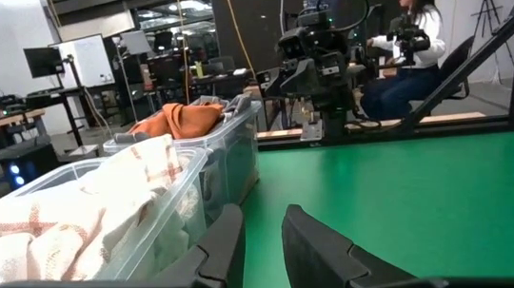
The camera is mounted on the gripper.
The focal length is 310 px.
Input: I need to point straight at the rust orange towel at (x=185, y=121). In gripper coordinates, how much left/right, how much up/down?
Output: 85mm left and 38mm down
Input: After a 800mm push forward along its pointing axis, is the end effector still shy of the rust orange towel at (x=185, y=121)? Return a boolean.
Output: False
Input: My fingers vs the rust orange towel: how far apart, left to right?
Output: 85mm left
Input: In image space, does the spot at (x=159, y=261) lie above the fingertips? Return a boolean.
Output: False
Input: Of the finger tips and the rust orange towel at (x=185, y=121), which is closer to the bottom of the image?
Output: The finger tips
